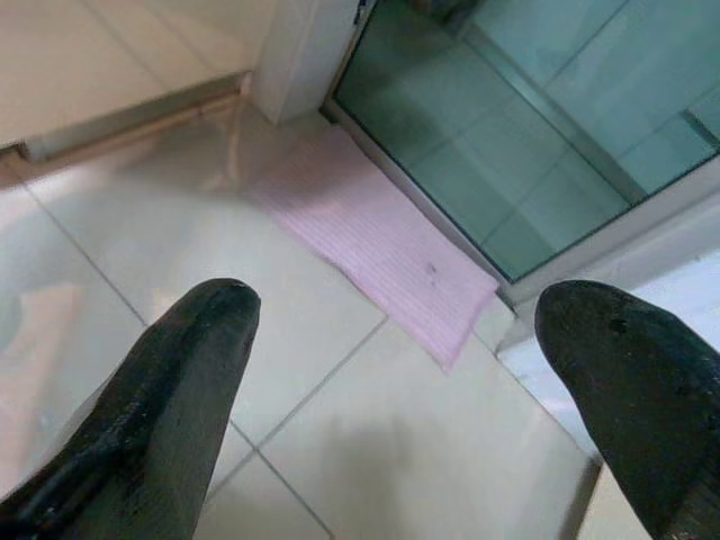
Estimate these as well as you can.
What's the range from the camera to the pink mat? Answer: roughly 98.4 centimeters
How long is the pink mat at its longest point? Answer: roughly 54.5 centimeters
